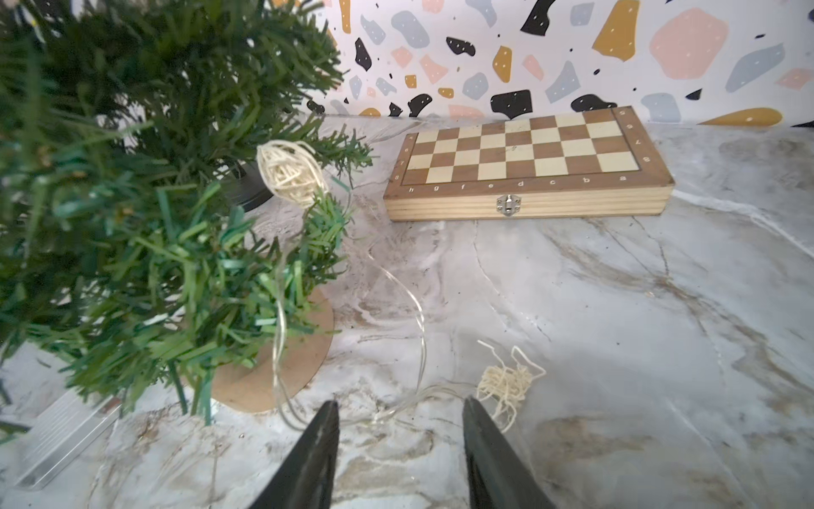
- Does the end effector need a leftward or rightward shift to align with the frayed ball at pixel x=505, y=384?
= right
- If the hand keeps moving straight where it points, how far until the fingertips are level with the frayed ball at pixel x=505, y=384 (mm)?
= 68
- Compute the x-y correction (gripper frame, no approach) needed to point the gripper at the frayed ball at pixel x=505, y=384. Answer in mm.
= right: 67, then down: 66
